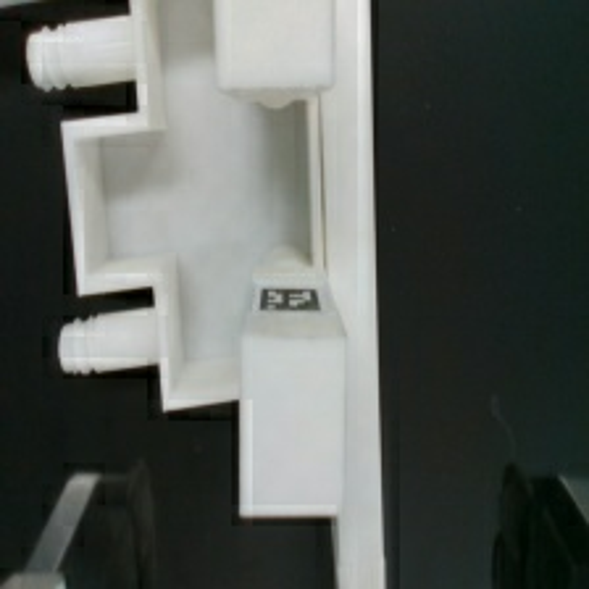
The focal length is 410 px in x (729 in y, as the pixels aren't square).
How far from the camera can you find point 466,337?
0.691 feet

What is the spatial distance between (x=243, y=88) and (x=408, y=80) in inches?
4.40

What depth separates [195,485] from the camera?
0.701 feet

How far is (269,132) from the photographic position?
0.633 ft

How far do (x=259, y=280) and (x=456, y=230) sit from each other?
0.103 meters

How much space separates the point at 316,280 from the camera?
0.163 m

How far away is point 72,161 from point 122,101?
0.032 meters

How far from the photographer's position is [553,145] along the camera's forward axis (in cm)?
20.1

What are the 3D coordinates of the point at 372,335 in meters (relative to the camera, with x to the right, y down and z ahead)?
(0.031, 0.011, 0.177)

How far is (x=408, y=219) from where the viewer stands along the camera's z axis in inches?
7.96

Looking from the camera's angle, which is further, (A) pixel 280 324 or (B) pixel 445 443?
(B) pixel 445 443

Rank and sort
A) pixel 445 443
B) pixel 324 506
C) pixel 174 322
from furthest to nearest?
pixel 445 443 → pixel 174 322 → pixel 324 506

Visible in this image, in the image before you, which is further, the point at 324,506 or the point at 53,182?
the point at 53,182

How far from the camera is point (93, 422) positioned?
0.207 meters

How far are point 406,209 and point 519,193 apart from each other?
0.182 ft

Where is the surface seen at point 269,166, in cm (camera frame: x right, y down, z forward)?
(-1.4, -3.2, 19.5)

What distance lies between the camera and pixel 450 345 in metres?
0.211

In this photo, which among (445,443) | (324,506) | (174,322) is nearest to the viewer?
(324,506)

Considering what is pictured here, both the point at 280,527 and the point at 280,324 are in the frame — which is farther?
the point at 280,527

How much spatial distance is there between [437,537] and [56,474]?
198mm

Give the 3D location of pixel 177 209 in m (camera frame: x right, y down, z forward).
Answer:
(-0.057, -0.021, 0.195)

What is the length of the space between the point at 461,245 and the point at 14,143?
212 millimetres

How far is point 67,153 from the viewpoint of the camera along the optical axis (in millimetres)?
166
